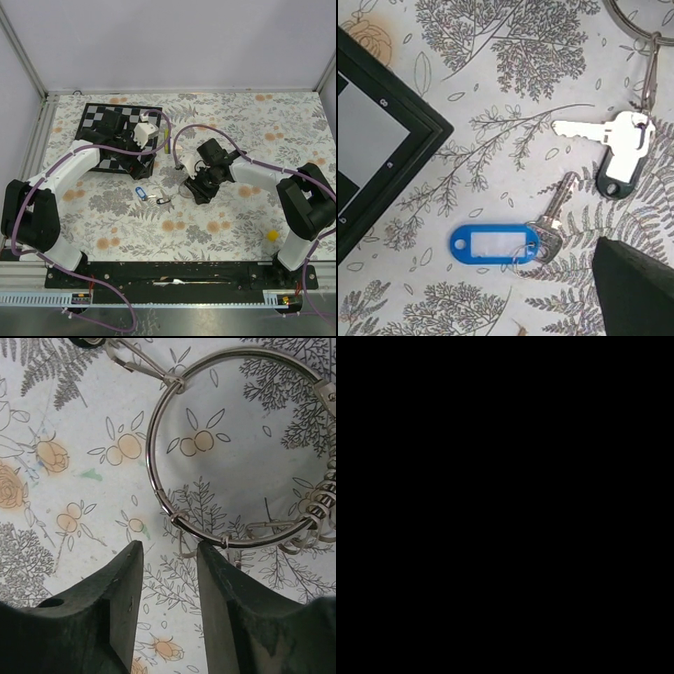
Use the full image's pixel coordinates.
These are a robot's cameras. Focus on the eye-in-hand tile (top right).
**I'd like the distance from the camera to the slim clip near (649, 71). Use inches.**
9.8 in

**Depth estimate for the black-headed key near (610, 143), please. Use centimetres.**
25.5 cm

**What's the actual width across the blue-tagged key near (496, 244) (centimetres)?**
2.3 cm

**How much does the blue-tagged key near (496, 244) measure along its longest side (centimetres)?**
4.9 cm

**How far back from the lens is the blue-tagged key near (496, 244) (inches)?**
10.2 in

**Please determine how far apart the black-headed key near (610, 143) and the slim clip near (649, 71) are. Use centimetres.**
4.2 cm

